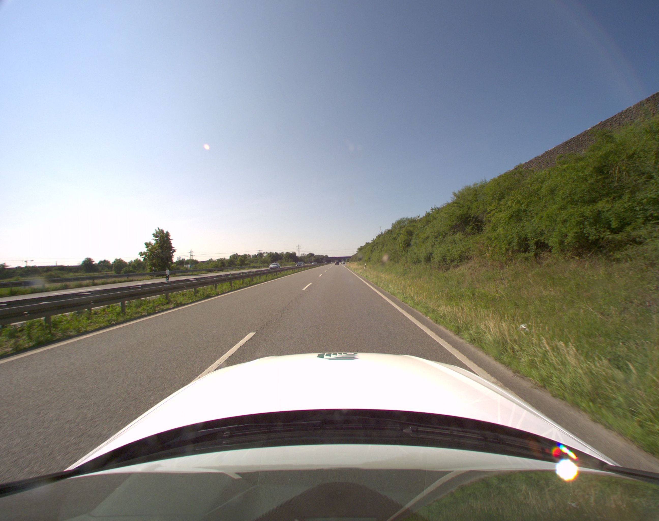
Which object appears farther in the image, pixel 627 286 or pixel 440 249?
pixel 440 249

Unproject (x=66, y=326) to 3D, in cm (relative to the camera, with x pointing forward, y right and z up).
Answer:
(612, -665, -166)

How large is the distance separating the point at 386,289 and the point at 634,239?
8.01 metres

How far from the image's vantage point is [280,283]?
17.6 meters

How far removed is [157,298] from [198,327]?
549 cm

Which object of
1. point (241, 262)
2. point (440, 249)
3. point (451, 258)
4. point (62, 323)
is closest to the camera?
point (62, 323)

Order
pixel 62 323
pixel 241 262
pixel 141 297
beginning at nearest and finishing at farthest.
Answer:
pixel 62 323, pixel 141 297, pixel 241 262

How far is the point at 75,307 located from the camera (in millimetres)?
6055

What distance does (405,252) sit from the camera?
25.1 metres

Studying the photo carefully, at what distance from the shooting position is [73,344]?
479cm

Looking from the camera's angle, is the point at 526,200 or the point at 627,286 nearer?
the point at 627,286

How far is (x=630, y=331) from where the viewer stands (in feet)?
14.2

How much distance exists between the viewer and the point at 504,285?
8.62 metres

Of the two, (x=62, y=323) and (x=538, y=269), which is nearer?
(x=62, y=323)

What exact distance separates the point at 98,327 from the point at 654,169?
13.9 meters

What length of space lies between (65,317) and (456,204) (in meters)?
20.6

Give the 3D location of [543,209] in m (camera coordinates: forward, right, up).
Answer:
(8.83, 7.51, 1.75)

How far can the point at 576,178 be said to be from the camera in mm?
7944

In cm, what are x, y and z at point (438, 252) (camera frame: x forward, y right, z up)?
(1609, 682, 41)

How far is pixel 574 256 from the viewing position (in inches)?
300

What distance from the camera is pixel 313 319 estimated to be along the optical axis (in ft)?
21.5

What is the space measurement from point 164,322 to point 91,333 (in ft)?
4.40

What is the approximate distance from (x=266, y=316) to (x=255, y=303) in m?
2.38
